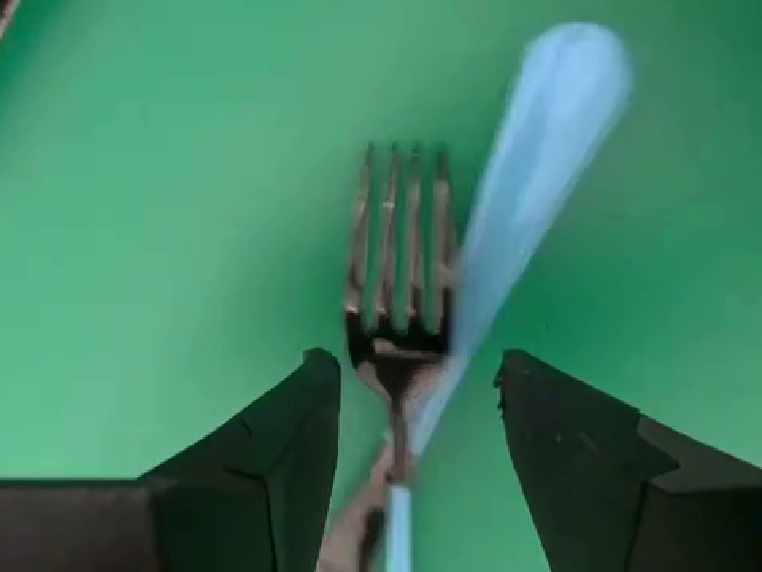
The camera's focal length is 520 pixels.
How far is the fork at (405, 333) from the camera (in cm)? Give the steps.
Actual span ≈ 2.2 cm
Opposite edges: (346, 330), (448, 336)
Apparent span = sqrt((448 - 346)^2 + (336 - 330)^2) = 102 px
Distance = focal length * actual span / apparent span = 520 * 2.2 / 102 = 11.2 cm
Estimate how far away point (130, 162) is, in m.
0.125
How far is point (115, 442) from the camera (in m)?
0.142
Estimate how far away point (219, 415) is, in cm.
13.6
